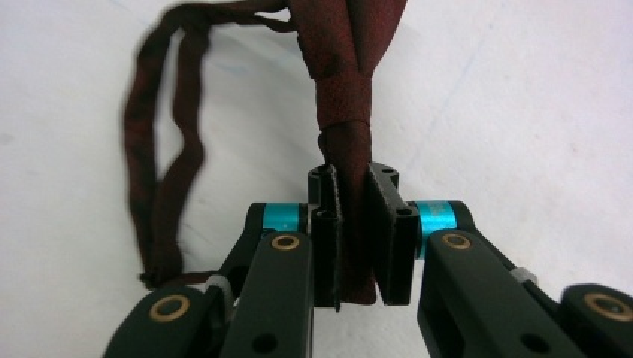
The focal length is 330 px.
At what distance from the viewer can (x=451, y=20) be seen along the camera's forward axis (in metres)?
0.161

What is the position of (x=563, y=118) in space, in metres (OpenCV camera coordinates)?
(0.118, -0.029, 0.154)

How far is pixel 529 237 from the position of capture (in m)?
0.141

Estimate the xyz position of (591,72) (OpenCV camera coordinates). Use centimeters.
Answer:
(13.7, -5.3, 16.0)

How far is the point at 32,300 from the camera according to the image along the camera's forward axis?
0.123 metres

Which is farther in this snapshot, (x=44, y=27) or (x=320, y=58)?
(x=44, y=27)

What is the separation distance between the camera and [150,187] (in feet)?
0.443

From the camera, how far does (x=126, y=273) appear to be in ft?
0.418

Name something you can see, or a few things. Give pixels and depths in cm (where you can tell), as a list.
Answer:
- bow tie [344, 97]
- strap [160, 149]: 13.9 cm

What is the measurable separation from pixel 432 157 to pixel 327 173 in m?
0.076

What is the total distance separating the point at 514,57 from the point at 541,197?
7.0 cm

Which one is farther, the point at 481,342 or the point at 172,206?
the point at 172,206

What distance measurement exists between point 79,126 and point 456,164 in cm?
16.5

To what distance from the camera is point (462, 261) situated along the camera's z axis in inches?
2.42

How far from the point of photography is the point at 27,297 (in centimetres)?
12.3

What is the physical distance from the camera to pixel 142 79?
0.145 meters

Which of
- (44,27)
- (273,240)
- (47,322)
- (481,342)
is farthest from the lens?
(44,27)

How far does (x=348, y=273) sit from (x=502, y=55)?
0.138 meters
